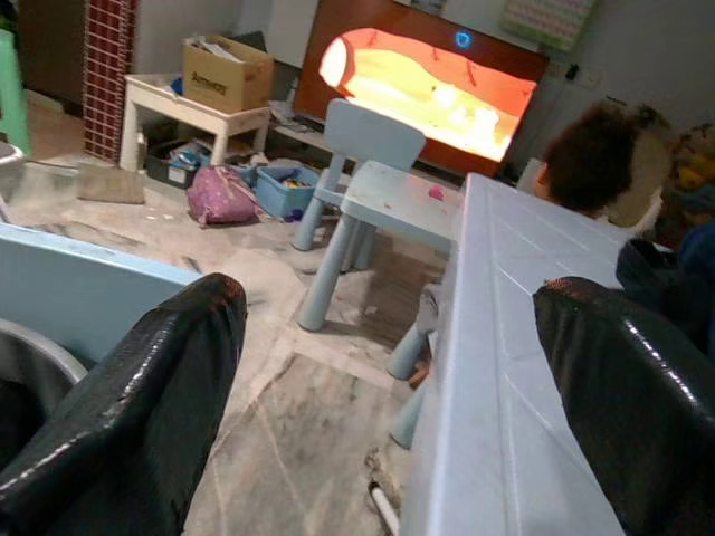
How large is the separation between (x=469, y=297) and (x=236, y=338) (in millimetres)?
268

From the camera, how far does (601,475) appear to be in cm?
7.8

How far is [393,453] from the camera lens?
1.105 m

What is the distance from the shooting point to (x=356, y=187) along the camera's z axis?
53.35 inches

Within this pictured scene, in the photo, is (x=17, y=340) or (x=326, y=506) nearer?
(x=17, y=340)

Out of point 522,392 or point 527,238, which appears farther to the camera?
point 527,238

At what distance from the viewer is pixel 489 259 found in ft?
1.402

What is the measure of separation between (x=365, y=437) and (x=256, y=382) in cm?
31.2

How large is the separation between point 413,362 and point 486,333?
1.043 m

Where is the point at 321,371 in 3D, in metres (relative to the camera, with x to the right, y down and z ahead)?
(-0.104, 0.302, 1.275)

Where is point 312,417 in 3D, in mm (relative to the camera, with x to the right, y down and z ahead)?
(-114, 382, 1127)

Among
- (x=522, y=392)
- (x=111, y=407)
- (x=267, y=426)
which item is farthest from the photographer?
(x=267, y=426)

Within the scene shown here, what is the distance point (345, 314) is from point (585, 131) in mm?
911

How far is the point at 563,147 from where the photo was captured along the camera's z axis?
1004mm

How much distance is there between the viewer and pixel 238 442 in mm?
1003

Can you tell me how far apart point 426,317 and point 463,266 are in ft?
2.776

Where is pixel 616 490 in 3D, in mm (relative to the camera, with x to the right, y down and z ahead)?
(43, 37, 74)

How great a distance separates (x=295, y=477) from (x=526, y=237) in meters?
0.743

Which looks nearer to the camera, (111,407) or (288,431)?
(111,407)

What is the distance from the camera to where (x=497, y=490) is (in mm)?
179

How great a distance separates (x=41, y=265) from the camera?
1.281 ft

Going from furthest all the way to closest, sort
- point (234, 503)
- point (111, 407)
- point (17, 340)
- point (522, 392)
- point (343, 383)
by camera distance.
point (343, 383)
point (234, 503)
point (17, 340)
point (522, 392)
point (111, 407)

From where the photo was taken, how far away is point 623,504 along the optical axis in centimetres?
7.2
